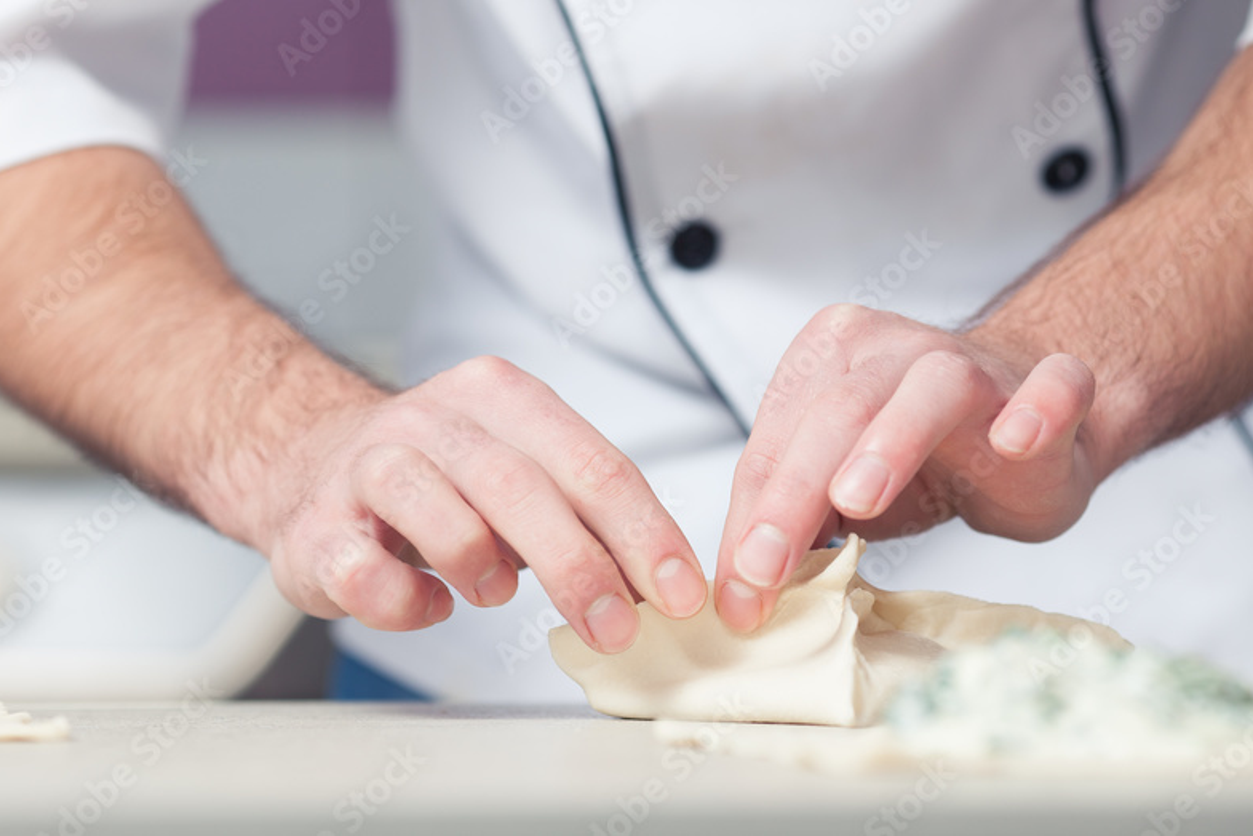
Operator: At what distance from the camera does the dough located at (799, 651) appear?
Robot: About 0.670 meters.
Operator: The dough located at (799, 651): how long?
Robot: That's around 0.155 meters.
